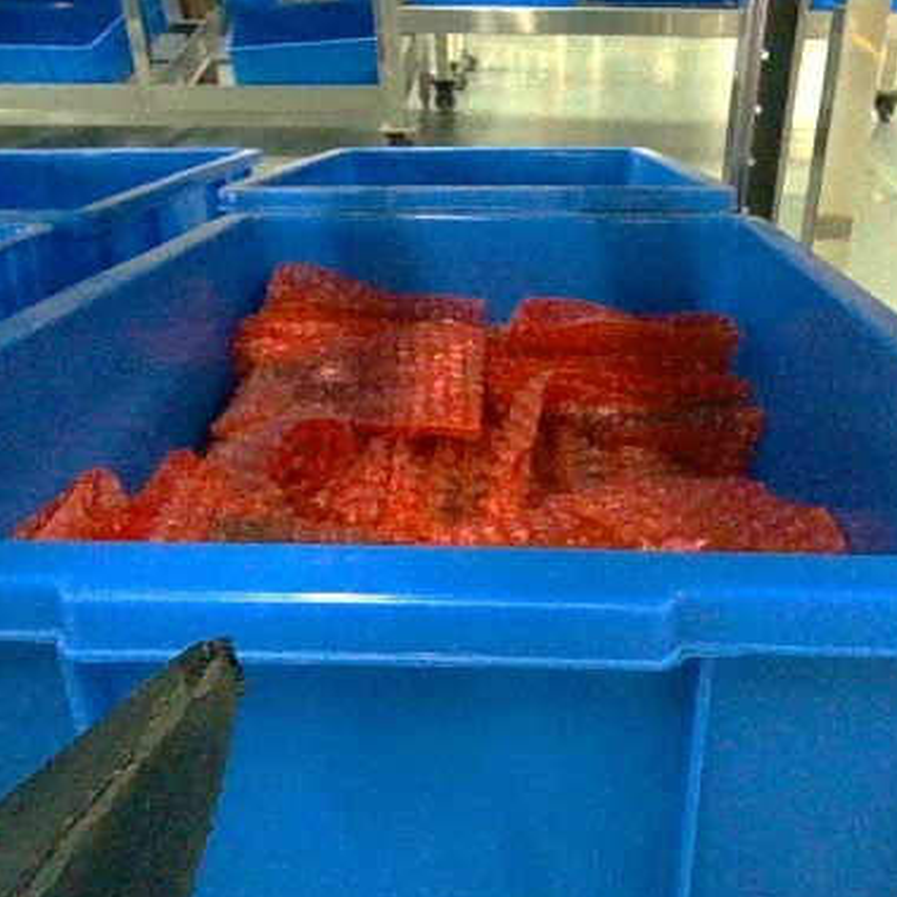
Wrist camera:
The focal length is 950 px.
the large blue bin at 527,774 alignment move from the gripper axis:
0.4 inches left / 3.9 inches down.
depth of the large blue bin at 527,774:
8.4 inches.
